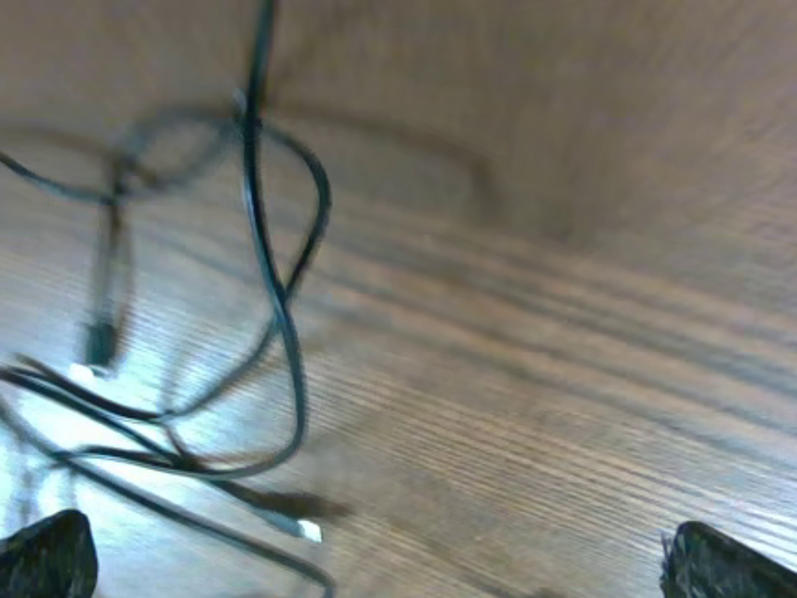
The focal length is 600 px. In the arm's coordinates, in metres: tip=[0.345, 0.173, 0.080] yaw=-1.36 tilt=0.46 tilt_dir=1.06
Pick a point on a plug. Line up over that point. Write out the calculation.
Plug: pixel (307, 532)
Where the gripper would land: (491, 412)
Gap right in the picture: about -0.063 m
Gap up in the picture: about -0.050 m
Picture right, in the arm's axes = (cos(yaw), sin(yaw)) = (cos(-1.36), sin(-1.36)) = (0.209, -0.978)
Picture up, in the arm's axes = (-sin(yaw), cos(yaw)) = (0.978, 0.209)
Move = gap right * picture right + gap up * picture up = -0.063 * (0.209, -0.978) + (-0.050) * (0.978, 0.209) = (-0.062, 0.051) m
Goal = tip + move = (0.345, 0.173) + (-0.062, 0.051) = (0.283, 0.224) m
Length of the move = sqrt((-0.062)^2 + 0.051^2) = 0.080 m
Lined up to begin with (within 0.02 m)? 0.080 >= 0.02, so no
